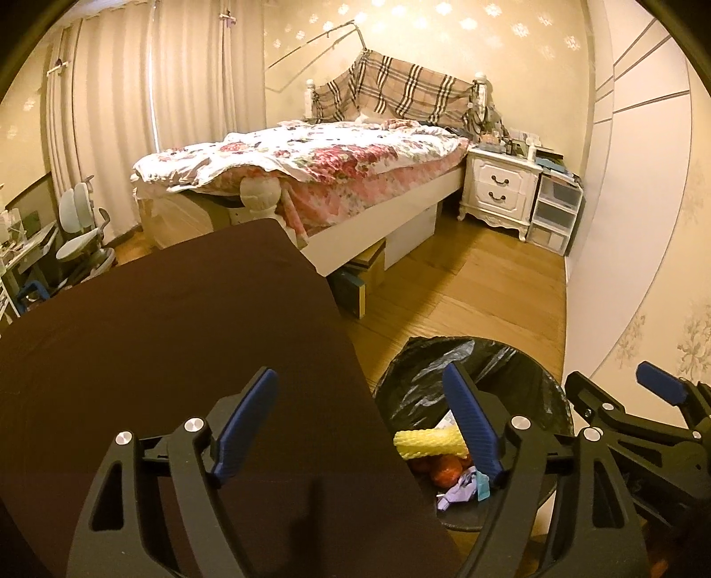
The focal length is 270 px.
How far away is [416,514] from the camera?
0.109 meters

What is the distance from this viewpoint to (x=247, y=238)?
0.364m

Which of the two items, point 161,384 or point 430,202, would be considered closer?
point 161,384

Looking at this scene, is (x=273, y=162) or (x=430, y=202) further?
(x=430, y=202)

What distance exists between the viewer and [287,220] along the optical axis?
608mm

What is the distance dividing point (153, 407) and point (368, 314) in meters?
0.970

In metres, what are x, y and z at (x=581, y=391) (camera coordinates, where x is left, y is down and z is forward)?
(-0.121, 0.050, 0.103)

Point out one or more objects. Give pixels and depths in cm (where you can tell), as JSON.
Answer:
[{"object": "white nightstand", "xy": [500, 191], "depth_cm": 154.4}, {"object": "yellow foam net", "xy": [429, 442]}, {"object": "floral cover", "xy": [320, 160], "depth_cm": 65.5}, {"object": "brown table", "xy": [155, 333], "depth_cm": 21.6}, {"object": "black liner", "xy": [524, 369], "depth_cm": 33.0}]

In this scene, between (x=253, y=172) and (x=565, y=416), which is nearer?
(x=565, y=416)

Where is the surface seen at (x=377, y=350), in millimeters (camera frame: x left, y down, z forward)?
(-75, 179, 953)

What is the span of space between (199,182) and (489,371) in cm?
81.3

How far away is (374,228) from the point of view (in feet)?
3.345

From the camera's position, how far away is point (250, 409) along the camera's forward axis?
0.085 m

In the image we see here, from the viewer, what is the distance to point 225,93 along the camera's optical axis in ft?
6.634

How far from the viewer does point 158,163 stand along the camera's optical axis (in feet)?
3.719

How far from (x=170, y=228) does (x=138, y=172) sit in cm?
62.7

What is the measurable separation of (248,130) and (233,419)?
10.999 ft

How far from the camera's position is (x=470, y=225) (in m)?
1.809
